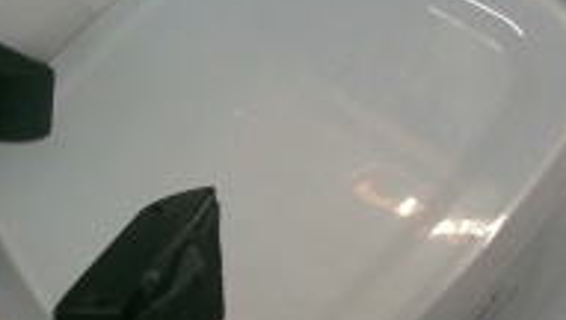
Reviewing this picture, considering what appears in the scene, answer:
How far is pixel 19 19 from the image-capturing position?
328 millimetres

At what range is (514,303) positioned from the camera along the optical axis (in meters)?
0.157

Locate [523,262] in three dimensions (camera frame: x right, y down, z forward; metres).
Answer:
(0.063, 0.027, 0.161)

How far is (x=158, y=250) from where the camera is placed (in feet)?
0.271

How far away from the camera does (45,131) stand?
5.99 inches

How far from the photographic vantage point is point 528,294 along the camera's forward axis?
15.6cm

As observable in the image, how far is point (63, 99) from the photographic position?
0.194 m

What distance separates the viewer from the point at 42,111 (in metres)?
0.148

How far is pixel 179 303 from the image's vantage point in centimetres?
8.1

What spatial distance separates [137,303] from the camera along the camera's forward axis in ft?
0.237
